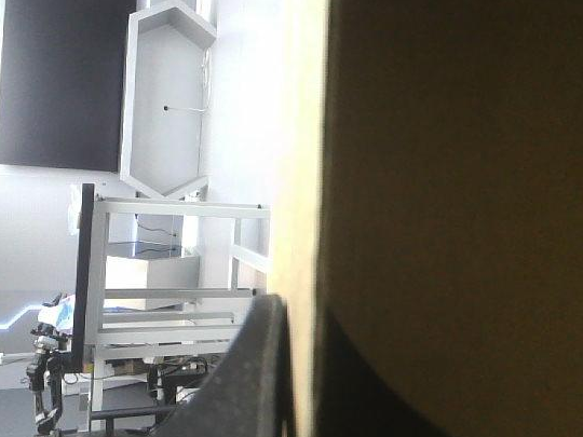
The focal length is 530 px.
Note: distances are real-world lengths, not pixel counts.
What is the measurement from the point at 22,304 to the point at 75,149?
45.08 inches

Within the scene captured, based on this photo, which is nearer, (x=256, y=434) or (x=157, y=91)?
(x=256, y=434)

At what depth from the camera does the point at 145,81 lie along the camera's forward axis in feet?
11.113

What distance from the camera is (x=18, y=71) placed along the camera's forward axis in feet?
10.579

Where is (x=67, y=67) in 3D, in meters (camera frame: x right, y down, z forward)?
(-1.400, -0.947, 3.308)

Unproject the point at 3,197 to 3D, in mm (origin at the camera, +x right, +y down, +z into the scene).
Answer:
(-1892, -137, 3523)

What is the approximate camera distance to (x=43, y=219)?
3.628 meters

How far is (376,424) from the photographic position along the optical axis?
0.232 ft

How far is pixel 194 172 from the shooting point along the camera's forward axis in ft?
11.734

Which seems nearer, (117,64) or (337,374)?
(337,374)

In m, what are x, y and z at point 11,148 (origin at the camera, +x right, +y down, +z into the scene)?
(-1.732, -0.436, 3.298)

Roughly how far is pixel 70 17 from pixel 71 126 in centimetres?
67.1

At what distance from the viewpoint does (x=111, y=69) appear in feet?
11.151

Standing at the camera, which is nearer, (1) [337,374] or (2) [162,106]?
(1) [337,374]

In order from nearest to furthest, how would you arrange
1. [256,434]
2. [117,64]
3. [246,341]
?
[256,434] < [246,341] < [117,64]

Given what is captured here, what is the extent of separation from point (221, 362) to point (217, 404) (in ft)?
0.042

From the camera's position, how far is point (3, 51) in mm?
3177

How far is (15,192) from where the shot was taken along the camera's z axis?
11.616 feet

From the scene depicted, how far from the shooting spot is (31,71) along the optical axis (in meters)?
3.246

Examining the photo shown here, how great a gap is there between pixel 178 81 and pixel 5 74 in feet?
3.345

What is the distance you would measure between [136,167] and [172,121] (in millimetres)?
382

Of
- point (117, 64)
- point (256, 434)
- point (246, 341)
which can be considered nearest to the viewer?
point (256, 434)
